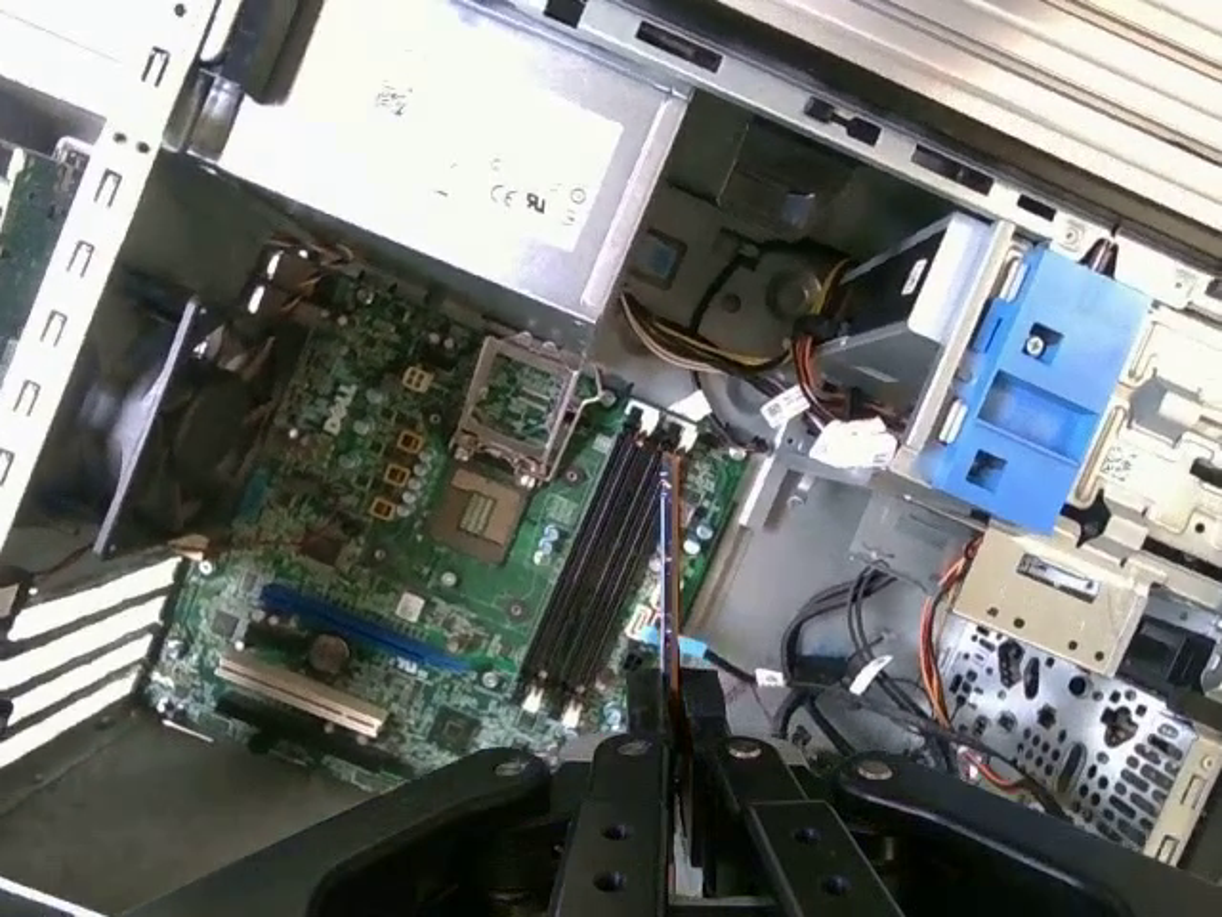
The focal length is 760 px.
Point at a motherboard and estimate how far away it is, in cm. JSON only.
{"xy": [430, 587], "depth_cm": 38.6}
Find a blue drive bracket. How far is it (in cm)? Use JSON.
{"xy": [1051, 348], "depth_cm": 23.6}
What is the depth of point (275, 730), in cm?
38.5
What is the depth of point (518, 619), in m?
0.388
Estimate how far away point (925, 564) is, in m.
0.350
